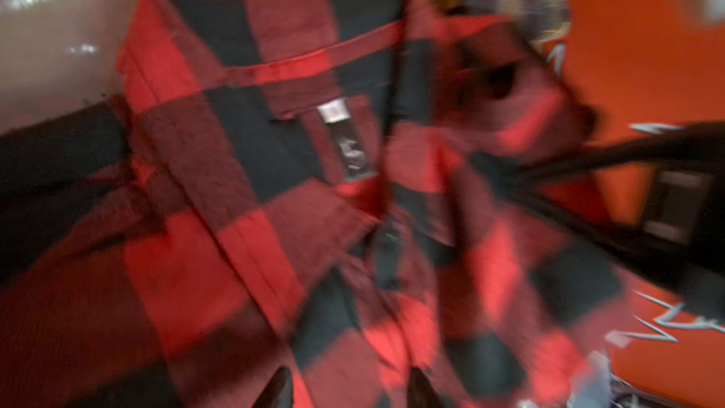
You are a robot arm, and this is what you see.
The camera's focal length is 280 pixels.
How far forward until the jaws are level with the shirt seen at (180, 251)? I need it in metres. 0.027 m.
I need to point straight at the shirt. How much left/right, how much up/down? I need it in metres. Left by 0.062 m, then up by 0.033 m.
